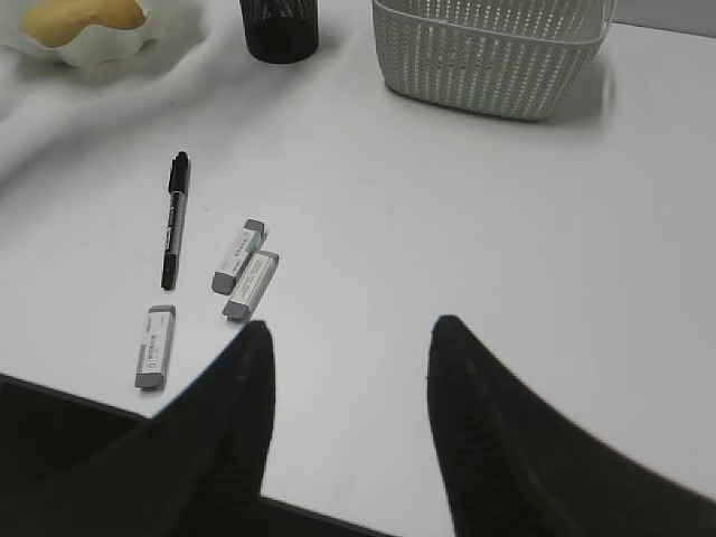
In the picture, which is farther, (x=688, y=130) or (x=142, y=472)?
(x=688, y=130)

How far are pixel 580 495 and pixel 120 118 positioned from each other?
1.678ft

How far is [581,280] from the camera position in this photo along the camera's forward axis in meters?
0.384

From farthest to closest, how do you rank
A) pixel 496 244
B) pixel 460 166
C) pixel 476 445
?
pixel 460 166 → pixel 496 244 → pixel 476 445

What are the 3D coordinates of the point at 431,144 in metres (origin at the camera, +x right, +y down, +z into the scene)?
(0.061, -0.089, 0.471)

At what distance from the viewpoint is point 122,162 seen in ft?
1.498

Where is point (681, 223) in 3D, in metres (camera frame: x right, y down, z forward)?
(0.241, -0.019, 0.415)

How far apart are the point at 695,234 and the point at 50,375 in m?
0.452

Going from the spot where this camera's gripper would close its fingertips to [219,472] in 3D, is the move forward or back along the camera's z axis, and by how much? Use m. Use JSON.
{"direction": "back", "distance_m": 0.046}

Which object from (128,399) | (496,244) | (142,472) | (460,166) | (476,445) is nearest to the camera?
(142,472)

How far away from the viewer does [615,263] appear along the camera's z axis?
39.3 centimetres

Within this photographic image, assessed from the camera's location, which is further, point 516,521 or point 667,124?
point 667,124

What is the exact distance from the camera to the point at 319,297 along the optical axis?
0.376 metres

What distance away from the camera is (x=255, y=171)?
451mm

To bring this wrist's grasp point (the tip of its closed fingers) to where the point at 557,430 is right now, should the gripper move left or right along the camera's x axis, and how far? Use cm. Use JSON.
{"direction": "right", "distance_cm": 2.9}

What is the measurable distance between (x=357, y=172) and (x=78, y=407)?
0.258 metres

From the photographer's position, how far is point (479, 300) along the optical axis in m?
0.374

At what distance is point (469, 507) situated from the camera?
9.2 centimetres

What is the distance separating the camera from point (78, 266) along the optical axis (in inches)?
15.44

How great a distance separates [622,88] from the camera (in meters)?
0.517

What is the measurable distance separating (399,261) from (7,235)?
291mm

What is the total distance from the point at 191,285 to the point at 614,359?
11.12 inches

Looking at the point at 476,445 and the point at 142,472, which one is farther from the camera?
the point at 476,445

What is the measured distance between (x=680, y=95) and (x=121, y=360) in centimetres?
51.8

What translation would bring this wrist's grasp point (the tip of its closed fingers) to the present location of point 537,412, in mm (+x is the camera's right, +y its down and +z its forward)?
(28, -1, -38)

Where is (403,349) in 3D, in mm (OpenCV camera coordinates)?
(27, 65, 352)

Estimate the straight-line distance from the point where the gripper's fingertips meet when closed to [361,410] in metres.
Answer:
0.219
